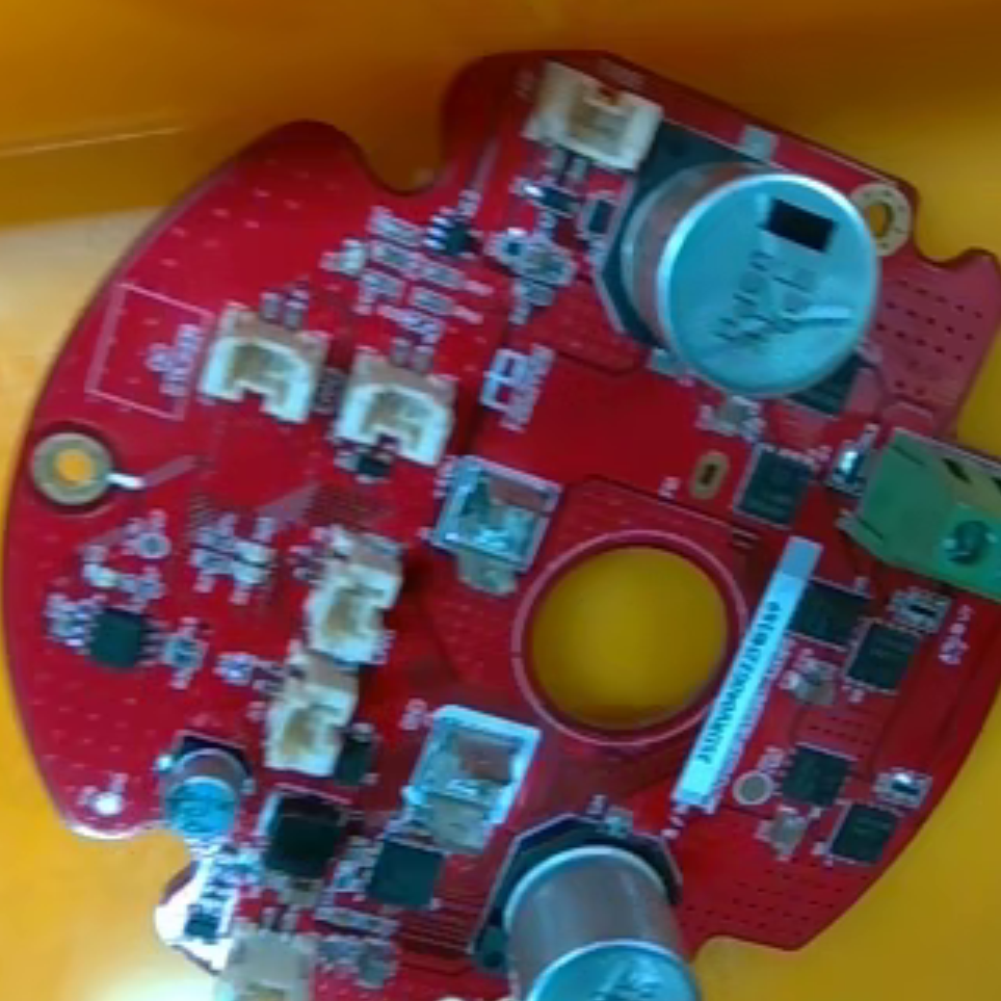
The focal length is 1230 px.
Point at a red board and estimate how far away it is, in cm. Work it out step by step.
Location: (300, 226)
Endpoints: (5, 553), (844, 530)
Size in the image = sqrt((844 - 5)^2 + (553 - 530)^2) = 839 px
True size: about 7.2 cm
Distance from the camera = focal length * true size / size in the image = 1230 * 7.2 / 839 = 10.6 cm
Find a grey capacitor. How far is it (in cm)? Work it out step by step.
Location: (600, 974)
Endpoints: (518, 997), (680, 942)
Size in the image = sqrt((680 - 518)^2 + (997 - 942)^2) = 171 px
True size: about 1.5 cm
Distance from the camera = focal length * true size / size in the image = 1230 * 1.5 / 171 = 10.8 cm
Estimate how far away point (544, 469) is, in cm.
10.5
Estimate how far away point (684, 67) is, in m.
0.103
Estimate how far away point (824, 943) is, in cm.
12.8
